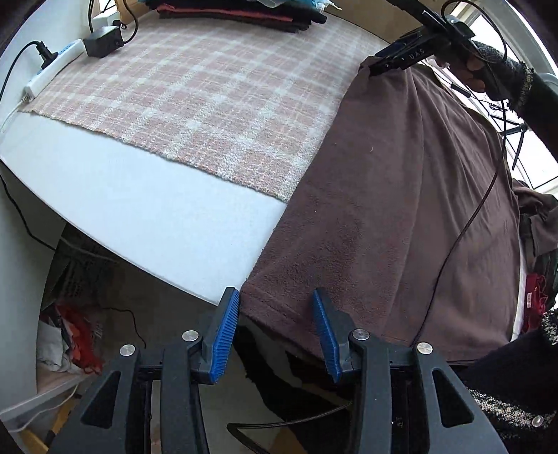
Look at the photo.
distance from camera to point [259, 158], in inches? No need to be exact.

6 in

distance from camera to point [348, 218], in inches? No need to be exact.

6 in

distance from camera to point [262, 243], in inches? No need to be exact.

5 in

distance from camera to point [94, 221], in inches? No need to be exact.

4 in

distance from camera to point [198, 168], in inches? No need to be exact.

6 in

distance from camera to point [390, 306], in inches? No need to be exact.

5 in

